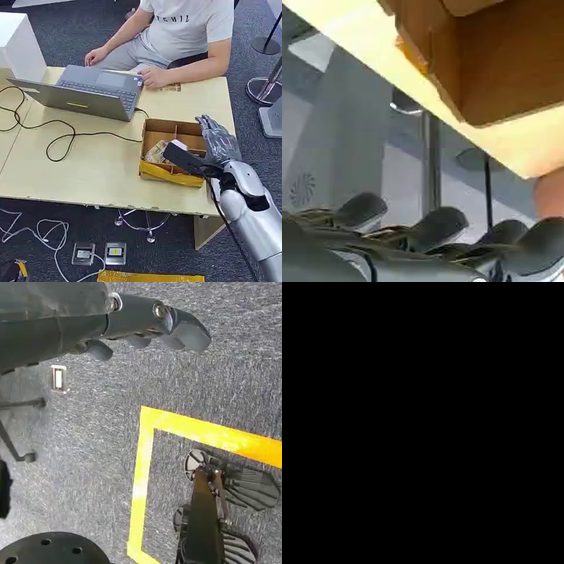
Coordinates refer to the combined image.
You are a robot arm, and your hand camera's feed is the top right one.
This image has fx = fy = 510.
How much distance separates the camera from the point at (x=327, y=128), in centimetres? Around 140.1 cm.
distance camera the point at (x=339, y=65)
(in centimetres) I'd estimate 150.1 cm.
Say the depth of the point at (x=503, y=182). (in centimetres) It's roughly 277.2 cm from the lens.
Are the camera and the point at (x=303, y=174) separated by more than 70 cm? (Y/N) Y
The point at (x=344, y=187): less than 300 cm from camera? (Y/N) Y
